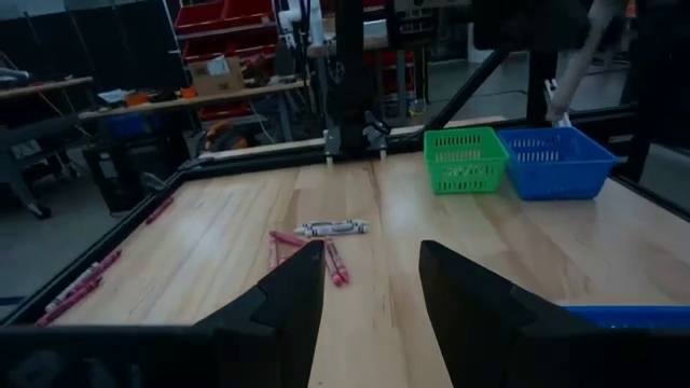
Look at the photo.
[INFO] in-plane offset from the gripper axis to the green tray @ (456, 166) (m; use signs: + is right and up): [0.140, -0.070]
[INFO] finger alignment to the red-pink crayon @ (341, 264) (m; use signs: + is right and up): [-0.018, -0.148]
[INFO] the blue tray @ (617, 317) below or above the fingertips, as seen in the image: below
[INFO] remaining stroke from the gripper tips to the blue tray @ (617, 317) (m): 0.084
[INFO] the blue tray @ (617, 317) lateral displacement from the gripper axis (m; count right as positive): 0.161
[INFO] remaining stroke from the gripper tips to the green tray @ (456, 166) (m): 0.374
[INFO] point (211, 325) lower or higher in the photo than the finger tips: lower
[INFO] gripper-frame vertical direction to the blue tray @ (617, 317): down
